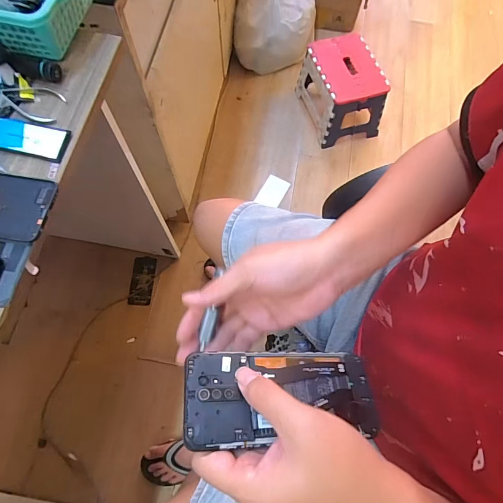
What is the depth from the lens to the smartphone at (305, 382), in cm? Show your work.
Edge pixels: (183, 407), (375, 407)
True size parallel to the image plane ≈ 15.7 cm
Size in the image = 375 - 183 = 192 px
Focal length ≈ 360 px
Depth = focal length * true size / size in the image = 360 * 15.7 / 192 = 29.4 cm
